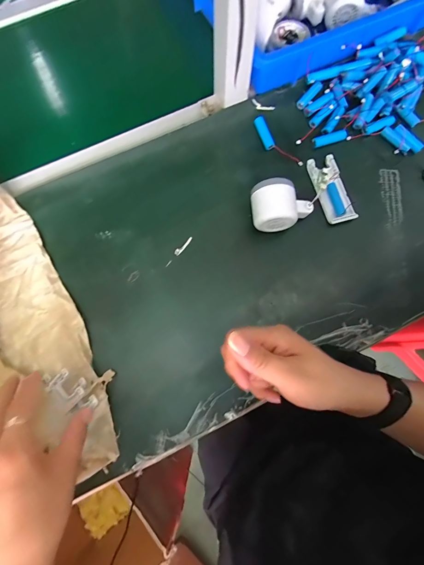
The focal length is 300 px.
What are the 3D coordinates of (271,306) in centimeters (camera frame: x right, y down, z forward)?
(8.0, 3.2, 39.9)

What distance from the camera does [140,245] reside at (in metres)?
0.424

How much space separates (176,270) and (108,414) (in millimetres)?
201

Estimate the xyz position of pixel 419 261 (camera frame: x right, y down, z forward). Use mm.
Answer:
(288, -28, 412)

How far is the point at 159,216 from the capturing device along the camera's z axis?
0.430 metres

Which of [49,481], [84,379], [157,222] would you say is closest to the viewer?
[49,481]

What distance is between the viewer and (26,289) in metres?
0.410

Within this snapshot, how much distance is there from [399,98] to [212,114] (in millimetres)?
282

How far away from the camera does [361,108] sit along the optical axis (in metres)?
0.450

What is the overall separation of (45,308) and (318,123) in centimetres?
48.1

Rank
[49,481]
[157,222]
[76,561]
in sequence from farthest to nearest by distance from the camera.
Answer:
[76,561] > [157,222] > [49,481]

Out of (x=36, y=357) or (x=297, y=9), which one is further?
(x=297, y=9)

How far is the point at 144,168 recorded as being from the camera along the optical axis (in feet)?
1.501

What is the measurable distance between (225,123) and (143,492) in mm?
663

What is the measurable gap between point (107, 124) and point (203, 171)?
752mm

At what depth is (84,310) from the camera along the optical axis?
397mm

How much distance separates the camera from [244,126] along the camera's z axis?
0.468 meters

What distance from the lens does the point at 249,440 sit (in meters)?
0.473

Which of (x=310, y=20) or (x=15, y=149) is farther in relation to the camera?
(x=15, y=149)

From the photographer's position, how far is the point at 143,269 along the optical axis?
0.418 metres

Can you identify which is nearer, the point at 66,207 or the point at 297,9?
the point at 66,207

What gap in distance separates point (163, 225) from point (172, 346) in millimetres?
172

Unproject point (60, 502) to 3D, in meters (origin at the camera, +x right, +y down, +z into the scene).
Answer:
(-0.123, 0.179, 0.242)
